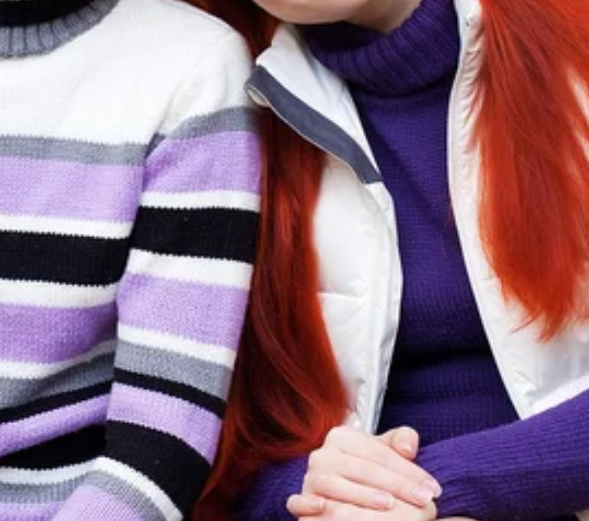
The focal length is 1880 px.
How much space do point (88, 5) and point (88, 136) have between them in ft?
0.64

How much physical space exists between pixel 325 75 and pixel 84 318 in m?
0.46

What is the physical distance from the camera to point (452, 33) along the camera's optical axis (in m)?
2.47

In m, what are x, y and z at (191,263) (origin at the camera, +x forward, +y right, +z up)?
(2.41, -0.13, 0.00)

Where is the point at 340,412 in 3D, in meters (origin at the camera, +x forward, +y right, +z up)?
(2.49, 0.06, -0.20)

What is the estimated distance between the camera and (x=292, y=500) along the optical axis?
228 centimetres

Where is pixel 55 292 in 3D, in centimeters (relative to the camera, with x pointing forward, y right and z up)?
(241, -31, -4)

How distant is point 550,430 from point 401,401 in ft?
0.98

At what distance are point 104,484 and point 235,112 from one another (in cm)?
52

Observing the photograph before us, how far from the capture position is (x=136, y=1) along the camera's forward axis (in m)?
2.52

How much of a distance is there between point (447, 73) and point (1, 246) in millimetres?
633

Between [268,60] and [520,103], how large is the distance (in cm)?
34

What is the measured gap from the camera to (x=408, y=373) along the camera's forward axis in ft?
8.30

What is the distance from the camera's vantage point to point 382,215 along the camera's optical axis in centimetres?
245

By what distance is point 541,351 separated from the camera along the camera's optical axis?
2.39 meters

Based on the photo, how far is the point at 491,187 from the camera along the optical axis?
2378mm

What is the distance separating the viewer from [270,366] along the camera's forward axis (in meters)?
2.55

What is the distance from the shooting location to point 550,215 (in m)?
2.34
